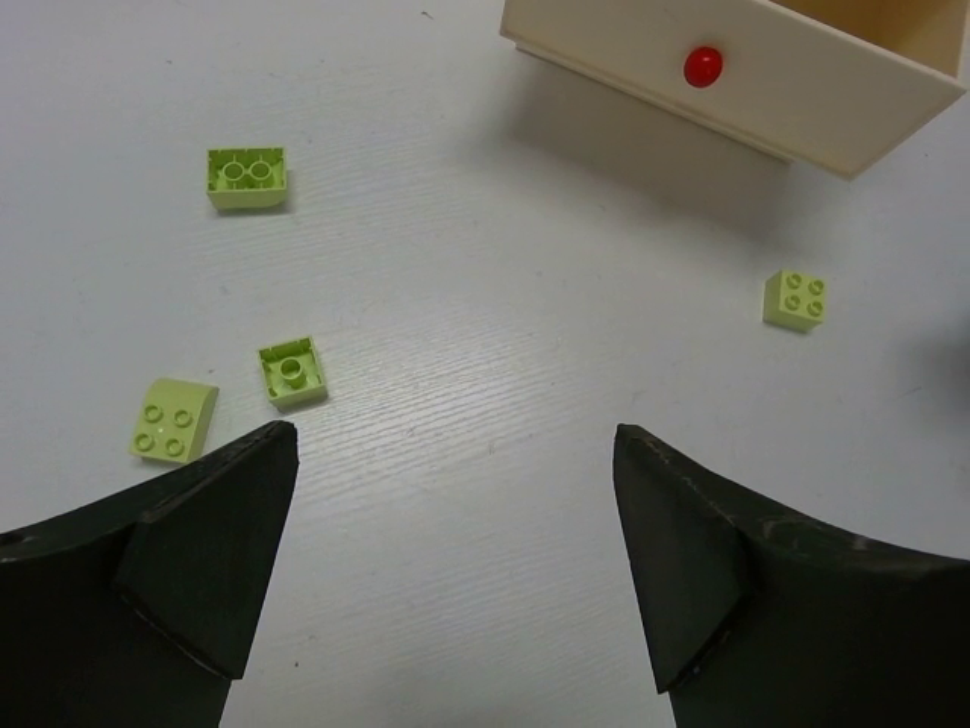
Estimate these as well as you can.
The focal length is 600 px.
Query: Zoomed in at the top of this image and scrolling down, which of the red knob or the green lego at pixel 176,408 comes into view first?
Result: the red knob
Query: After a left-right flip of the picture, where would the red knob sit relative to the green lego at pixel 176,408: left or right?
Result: left
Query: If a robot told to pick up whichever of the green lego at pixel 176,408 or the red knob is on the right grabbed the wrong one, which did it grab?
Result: the green lego
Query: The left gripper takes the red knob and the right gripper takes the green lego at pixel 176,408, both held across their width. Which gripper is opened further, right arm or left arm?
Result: right arm
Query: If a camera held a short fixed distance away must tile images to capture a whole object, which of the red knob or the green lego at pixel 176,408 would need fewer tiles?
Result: the red knob
